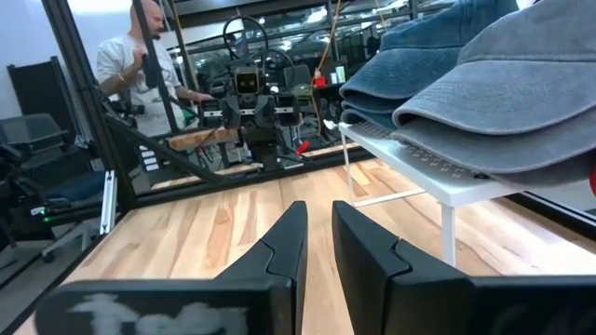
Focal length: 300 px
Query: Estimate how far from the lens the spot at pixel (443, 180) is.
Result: 22.6 cm
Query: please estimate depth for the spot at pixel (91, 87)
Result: 67.1 cm
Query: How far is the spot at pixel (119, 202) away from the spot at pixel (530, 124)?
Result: 82.1 cm
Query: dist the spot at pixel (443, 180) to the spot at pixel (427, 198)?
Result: 33.1 cm
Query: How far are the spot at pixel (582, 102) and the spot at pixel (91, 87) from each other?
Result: 80.9 cm
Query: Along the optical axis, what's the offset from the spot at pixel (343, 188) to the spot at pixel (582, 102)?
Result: -46.3 cm
